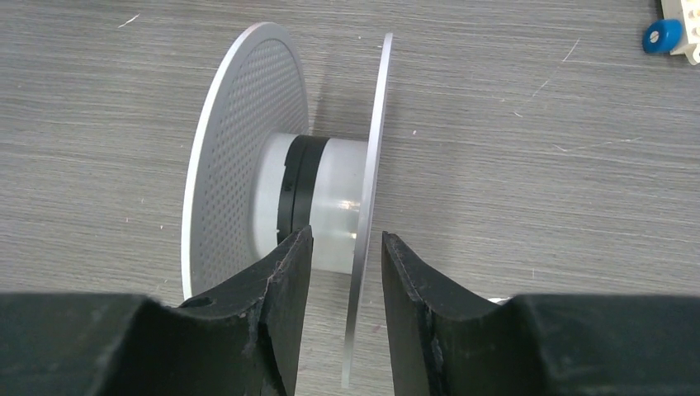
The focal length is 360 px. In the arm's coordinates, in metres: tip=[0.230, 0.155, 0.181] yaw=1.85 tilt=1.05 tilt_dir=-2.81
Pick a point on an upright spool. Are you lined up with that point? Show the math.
Upright spool: pixel (239, 164)
Where the gripper would land, going straight down: (351, 242)
Error right in the picture ≈ -0.052 m
Error up in the picture ≈ 0.037 m
Picture right, in the arm's axes = (cos(yaw), sin(yaw)) = (cos(1.85), sin(1.85)) = (-0.276, 0.961)
Picture up, in the arm's axes = (-sin(yaw), cos(yaw)) = (-0.961, -0.276)
Move = error right · picture right + error up · picture up = -0.052 · (-0.276, 0.961) + 0.037 · (-0.961, -0.276) = (-0.021, -0.060) m
New position = tip + move = (0.230, 0.155) + (-0.021, -0.060) = (0.209, 0.095) m
Length of the move = √((-0.021)² + (-0.060)²) = 0.064 m
Lined up (within 0.02 m)? 0.064 ≥ 0.02, so no
